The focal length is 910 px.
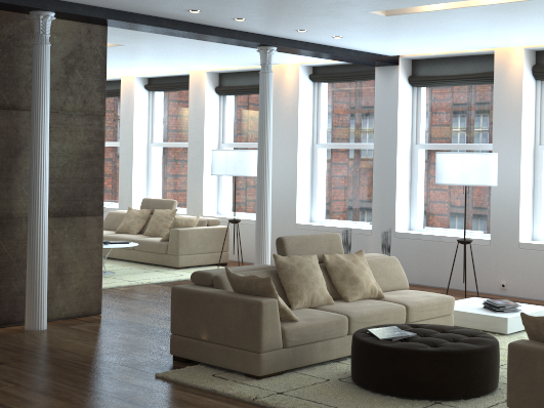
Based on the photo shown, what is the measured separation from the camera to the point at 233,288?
6910 mm

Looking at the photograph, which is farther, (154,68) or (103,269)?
(154,68)

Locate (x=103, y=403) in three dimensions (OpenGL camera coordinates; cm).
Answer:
(-108, -128, -597)

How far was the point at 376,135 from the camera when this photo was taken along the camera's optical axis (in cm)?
1228

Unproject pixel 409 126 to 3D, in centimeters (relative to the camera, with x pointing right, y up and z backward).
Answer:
(186, 105, -1222)

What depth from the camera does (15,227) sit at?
8.52 meters

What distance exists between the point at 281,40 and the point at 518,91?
2.95m

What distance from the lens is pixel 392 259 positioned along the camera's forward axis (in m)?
8.73

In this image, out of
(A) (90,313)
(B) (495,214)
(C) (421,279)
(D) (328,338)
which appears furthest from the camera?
(C) (421,279)

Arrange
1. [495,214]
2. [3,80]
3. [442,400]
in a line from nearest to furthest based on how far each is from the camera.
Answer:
[442,400]
[3,80]
[495,214]

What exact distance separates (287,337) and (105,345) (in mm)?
1847

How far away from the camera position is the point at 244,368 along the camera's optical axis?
6638 millimetres

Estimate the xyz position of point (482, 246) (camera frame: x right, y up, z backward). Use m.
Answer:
(2.60, -0.53, -11.19)

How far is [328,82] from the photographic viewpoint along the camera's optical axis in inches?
521

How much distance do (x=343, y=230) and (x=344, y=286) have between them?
193 inches

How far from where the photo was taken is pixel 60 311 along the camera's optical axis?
29.3ft

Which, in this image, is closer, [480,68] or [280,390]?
[280,390]

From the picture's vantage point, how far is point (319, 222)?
1346 centimetres

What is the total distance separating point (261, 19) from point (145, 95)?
736 cm

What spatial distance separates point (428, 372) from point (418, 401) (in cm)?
20

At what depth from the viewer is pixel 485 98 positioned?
37.8 feet

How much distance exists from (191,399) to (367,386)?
1203 mm

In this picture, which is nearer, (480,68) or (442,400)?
(442,400)
